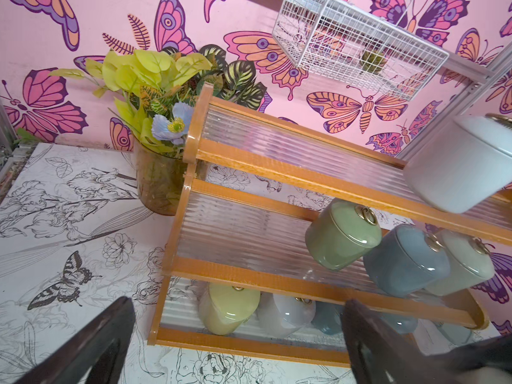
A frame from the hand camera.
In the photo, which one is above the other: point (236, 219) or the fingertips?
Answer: point (236, 219)
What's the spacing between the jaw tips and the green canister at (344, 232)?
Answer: 21.9 cm
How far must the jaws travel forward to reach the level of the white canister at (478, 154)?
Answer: 13.0 cm
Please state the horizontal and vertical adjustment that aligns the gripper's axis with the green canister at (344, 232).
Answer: right 13.2 cm, down 8.1 cm
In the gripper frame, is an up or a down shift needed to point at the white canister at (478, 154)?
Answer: up
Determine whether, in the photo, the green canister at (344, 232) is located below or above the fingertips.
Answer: above
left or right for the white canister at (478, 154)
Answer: right
